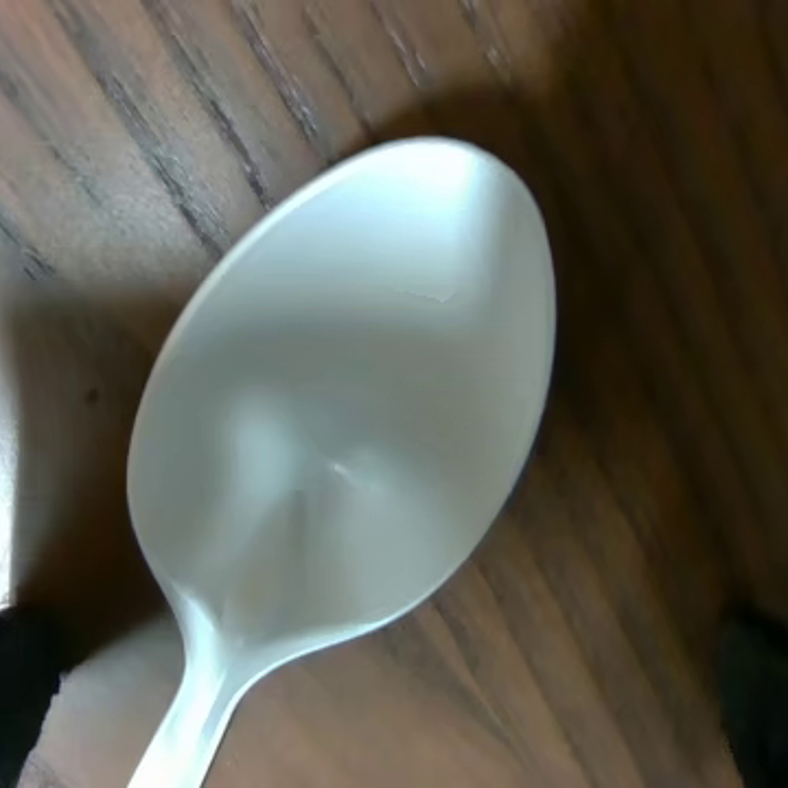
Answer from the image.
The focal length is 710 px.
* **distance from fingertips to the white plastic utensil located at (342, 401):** 1.6 in
